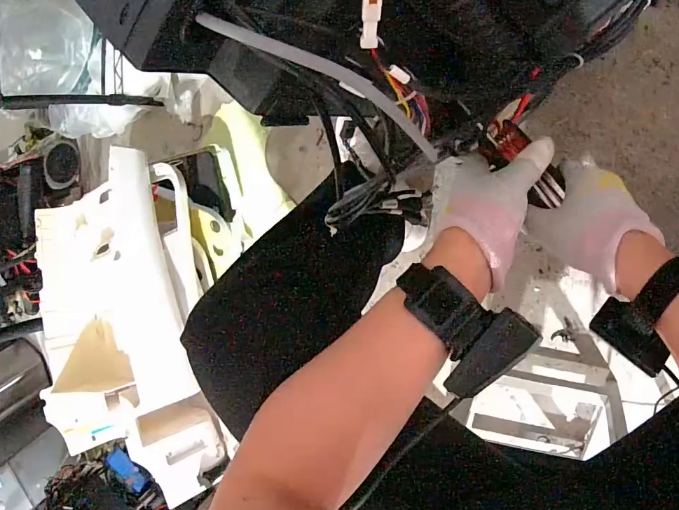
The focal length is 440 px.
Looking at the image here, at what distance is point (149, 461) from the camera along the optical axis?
0.555 meters

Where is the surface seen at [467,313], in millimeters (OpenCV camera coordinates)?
(82, 37, 267)

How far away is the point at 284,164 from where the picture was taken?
33.65 inches

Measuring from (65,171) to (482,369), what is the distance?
1.399m

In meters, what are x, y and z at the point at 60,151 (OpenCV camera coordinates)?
(-0.906, -0.342, 1.141)

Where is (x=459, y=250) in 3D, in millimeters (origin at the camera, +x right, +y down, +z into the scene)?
(78, -3, 276)

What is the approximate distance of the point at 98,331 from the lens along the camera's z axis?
0.873 m

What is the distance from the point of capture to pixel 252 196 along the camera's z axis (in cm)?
92.6

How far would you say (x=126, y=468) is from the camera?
3.953 ft

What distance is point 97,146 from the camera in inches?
44.49

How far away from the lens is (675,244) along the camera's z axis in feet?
1.818

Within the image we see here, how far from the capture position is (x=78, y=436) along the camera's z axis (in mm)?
831

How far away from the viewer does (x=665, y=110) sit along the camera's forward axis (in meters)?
0.516
